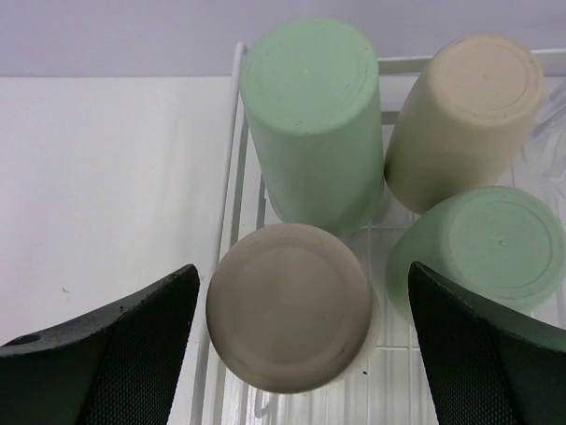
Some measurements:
Should a gripper that must stay clear of the beige cup @ 463,126 avoid moving right from the mint green cup @ 310,79, as seen by the camera? Yes.
Does nudging the beige cup @ 463,126 on its right side, as the camera sees it, move it farther or closer, relative to the mint green cup @ 310,79? Closer.
